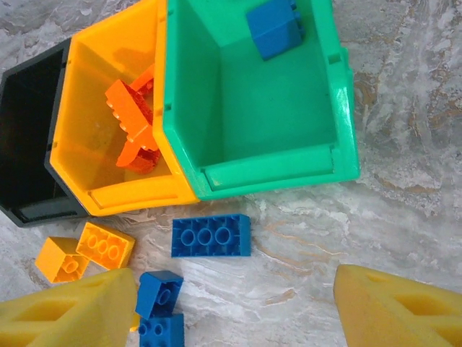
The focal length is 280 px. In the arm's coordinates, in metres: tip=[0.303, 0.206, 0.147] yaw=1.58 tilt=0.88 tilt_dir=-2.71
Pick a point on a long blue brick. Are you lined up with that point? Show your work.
Long blue brick: pixel (211, 235)
Spot straight below the gripper: (315, 275)
Error right in the image ≈ -0.072 m
Error up in the image ≈ 0.032 m
Image right, in the arm's axes = (cos(yaw), sin(yaw)) = (cos(1.58), sin(1.58)) = (-0.009, 1.000)
Image up, in the arm's axes = (-sin(yaw), cos(yaw)) = (-1.000, -0.009)
Move = error right × image right + error up × image up = -0.072 × (-0.009, 1.000) + 0.032 × (-1.000, -0.009) = (-0.031, -0.072) m
Target = tip + move = (0.303, 0.206) + (-0.031, -0.072) = (0.272, 0.134) m
Distance to move = √((-0.031)² + (-0.072)²) = 0.078 m
Lined up (within 0.02 m)? 0.078 ≥ 0.02, so no
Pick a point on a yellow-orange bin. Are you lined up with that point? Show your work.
Yellow-orange bin: pixel (87, 108)
Spot straight below the gripper: (315, 275)
Error right in the image ≈ -0.189 m
Error up in the image ≈ 0.157 m
Image right, in the arm's axes = (cos(yaw), sin(yaw)) = (cos(1.58), sin(1.58)) = (-0.009, 1.000)
Image up, in the arm's axes = (-sin(yaw), cos(yaw)) = (-1.000, -0.009)
Move = error right × image right + error up × image up = -0.189 × (-0.009, 1.000) + 0.157 × (-1.000, -0.009) = (-0.155, -0.190) m
Target = tip + move = (0.303, 0.206) + (-0.155, -0.190) = (0.148, 0.016) m
Distance to move = √((-0.155)² + (-0.190)²) = 0.245 m
Lined up (within 0.02 m)? 0.245 ≥ 0.02, so no
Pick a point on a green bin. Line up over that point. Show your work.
Green bin: pixel (343, 123)
Spot straight below the gripper: (315, 275)
Error right in the image ≈ 0.038 m
Error up in the image ≈ 0.084 m
Image right, in the arm's axes = (cos(yaw), sin(yaw)) = (cos(1.58), sin(1.58)) = (-0.009, 1.000)
Image up, in the arm's axes = (-sin(yaw), cos(yaw)) = (-1.000, -0.009)
Move = error right × image right + error up × image up = 0.038 × (-0.009, 1.000) + 0.084 × (-1.000, -0.009) = (-0.084, 0.037) m
Target = tip + move = (0.303, 0.206) + (-0.084, 0.037) = (0.219, 0.243) m
Distance to move = √((-0.084)² + 0.037²) = 0.092 m
Lined up already (within 0.02 m)? 0.092 ≥ 0.02, so no
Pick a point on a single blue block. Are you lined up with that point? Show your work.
Single blue block: pixel (274, 29)
Spot straight below the gripper: (315, 275)
Error right in the image ≈ -0.003 m
Error up in the image ≈ 0.195 m
Image right, in the arm's axes = (cos(yaw), sin(yaw)) = (cos(1.58), sin(1.58)) = (-0.009, 1.000)
Image up, in the arm's axes = (-sin(yaw), cos(yaw)) = (-1.000, -0.009)
Move = error right × image right + error up × image up = -0.003 × (-0.009, 1.000) + 0.195 × (-1.000, -0.009) = (-0.195, -0.005) m
Target = tip + move = (0.303, 0.206) + (-0.195, -0.005) = (0.108, 0.201) m
Distance to move = √((-0.195)² + (-0.005)²) = 0.195 m
Lined up (within 0.02 m)? 0.195 ≥ 0.02, so no
